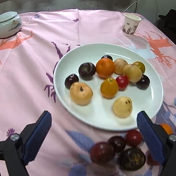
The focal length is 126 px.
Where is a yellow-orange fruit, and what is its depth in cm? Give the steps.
Position in the image: (109, 87)
Endpoints: (103, 97), (114, 79)
Apparent span = sqrt((114 - 103)^2 + (97 - 79)^2) = 21 px
True span: about 4.4 cm
Depth = focal length * true span / apparent span = 126 * 4.4 / 21 = 26.4 cm
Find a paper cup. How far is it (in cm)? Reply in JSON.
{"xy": [131, 24], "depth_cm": 44.5}
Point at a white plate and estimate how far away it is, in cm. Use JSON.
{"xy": [147, 105], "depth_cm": 26.1}
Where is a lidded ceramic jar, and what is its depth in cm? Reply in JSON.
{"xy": [7, 25], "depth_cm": 38.3}
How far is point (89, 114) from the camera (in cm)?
23.5
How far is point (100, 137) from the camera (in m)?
0.212
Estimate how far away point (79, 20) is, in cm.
53.1
